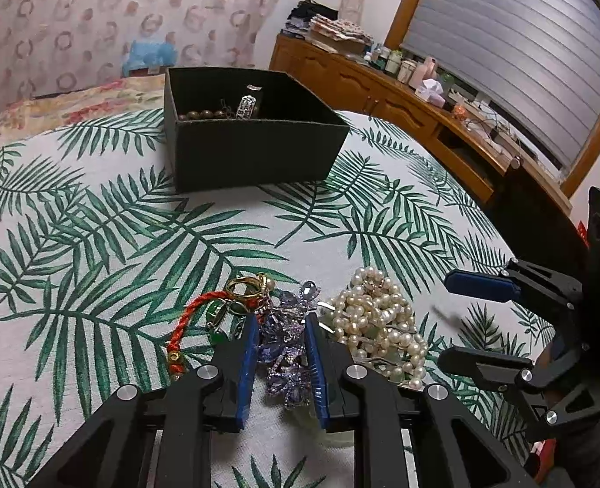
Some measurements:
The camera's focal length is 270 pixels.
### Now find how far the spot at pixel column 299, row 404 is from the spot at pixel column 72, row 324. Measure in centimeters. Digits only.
12.0

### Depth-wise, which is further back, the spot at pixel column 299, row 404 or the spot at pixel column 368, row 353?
spot at pixel column 368, row 353

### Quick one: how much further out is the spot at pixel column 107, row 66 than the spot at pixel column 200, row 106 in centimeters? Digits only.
92.2

